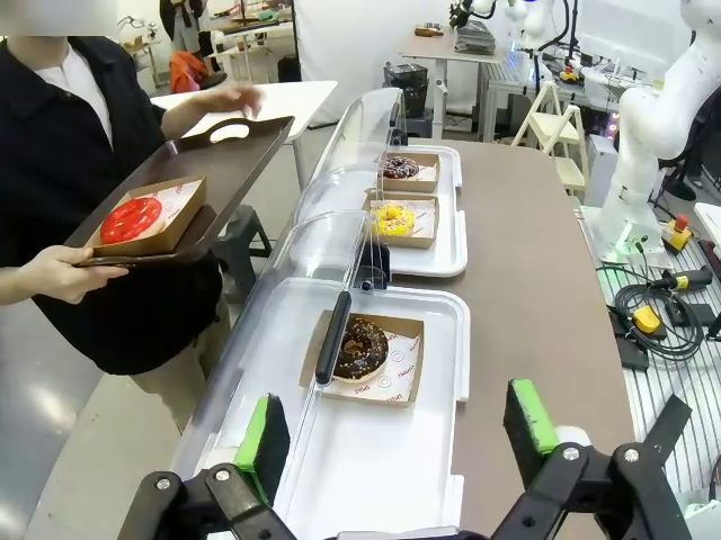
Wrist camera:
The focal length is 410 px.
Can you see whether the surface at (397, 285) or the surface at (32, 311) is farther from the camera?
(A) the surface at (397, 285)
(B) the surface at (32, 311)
(B)
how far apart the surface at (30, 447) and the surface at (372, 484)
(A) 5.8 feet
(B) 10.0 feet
(A)
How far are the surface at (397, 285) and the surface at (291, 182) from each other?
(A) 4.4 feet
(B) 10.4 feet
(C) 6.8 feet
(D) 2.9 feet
(C)
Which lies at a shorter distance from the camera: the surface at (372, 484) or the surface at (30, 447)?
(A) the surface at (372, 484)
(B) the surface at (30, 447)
(A)
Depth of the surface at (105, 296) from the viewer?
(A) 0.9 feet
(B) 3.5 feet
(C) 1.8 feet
(C)
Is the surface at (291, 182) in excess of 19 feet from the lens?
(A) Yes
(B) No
(B)
